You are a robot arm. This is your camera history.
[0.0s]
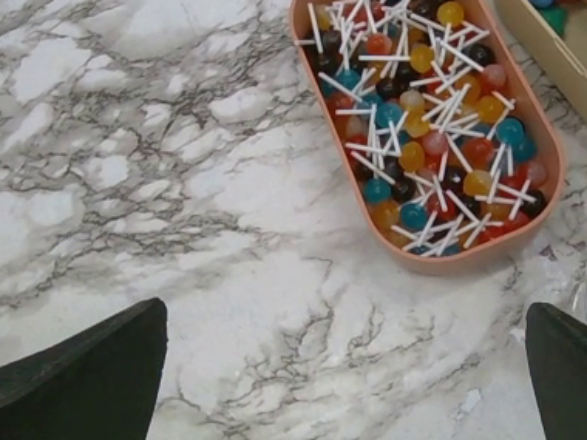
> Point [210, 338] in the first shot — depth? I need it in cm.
34.6 centimetres.
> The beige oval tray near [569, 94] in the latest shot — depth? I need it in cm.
31.5 centimetres.
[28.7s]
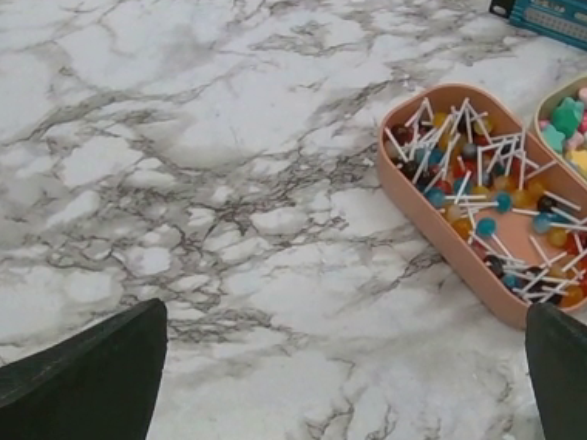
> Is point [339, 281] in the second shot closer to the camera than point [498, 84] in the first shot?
Nope.
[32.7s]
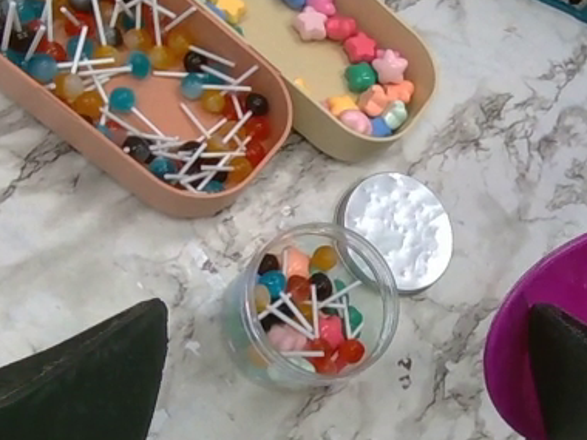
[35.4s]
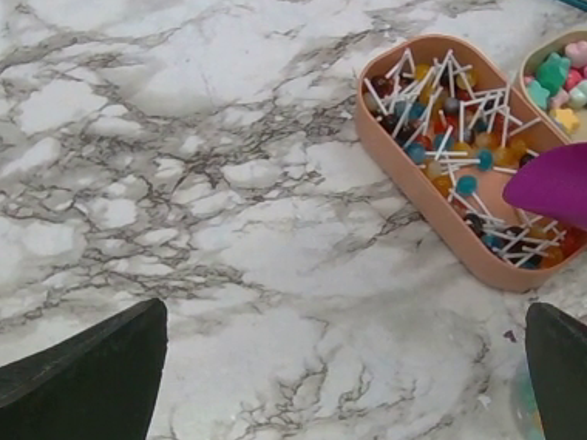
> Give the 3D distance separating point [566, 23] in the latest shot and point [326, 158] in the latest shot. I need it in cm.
24.9 centimetres.
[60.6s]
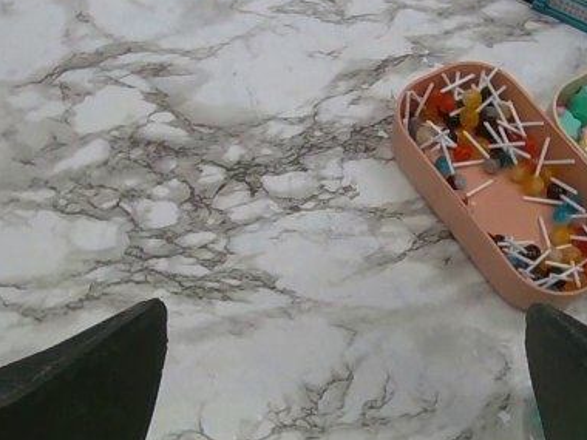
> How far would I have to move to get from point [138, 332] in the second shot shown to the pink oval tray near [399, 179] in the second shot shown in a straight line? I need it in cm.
30.2 centimetres.
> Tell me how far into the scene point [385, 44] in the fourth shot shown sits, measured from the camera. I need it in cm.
48.1 centimetres.
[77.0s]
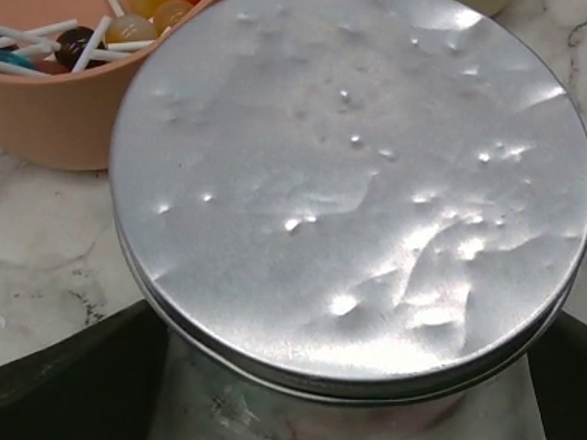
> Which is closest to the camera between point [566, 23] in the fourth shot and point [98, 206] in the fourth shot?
Point [98, 206] in the fourth shot.
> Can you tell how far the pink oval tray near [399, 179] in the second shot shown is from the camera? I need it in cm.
41.3 centimetres.
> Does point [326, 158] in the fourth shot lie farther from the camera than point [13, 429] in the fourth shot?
Yep.
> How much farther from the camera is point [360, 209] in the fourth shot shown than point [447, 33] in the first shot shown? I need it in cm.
8.4 centimetres.
